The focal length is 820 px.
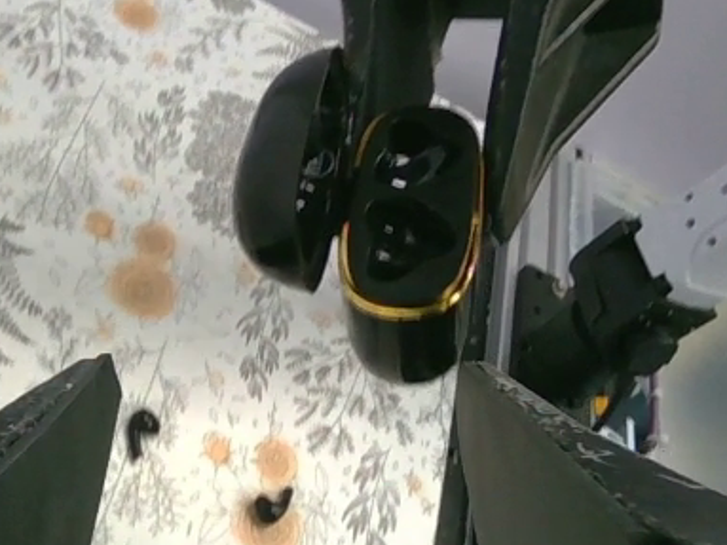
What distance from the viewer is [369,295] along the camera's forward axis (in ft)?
0.44

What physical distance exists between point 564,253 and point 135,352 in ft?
1.39

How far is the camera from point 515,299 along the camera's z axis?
696 millimetres

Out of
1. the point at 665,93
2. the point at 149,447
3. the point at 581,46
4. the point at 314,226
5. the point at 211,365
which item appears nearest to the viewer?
the point at 314,226

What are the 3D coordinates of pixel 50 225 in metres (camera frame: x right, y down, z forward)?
(-0.207, -0.031, 0.522)

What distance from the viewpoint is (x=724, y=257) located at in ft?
1.68

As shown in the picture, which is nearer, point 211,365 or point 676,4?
point 211,365

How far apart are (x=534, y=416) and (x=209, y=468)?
39.5cm

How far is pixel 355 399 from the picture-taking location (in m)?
0.56

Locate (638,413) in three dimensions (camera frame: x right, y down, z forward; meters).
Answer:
(0.220, 0.114, 0.677)

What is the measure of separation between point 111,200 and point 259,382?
0.542 ft

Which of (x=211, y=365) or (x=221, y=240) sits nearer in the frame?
(x=211, y=365)

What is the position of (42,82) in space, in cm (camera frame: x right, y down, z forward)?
(-24.0, -14.1, 58.9)

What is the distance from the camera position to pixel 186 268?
55.5 centimetres

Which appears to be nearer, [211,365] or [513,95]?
[513,95]

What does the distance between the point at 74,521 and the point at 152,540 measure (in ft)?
1.15

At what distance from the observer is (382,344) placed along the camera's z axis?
13.9 cm

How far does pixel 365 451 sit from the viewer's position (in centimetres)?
53.8

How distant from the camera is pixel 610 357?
0.59 m

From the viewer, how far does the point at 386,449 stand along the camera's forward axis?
54.8 centimetres

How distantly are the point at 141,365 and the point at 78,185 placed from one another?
0.14m

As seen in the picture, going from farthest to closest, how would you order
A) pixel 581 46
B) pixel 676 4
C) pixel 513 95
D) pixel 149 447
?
1. pixel 676 4
2. pixel 149 447
3. pixel 581 46
4. pixel 513 95

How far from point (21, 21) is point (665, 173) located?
65.3cm
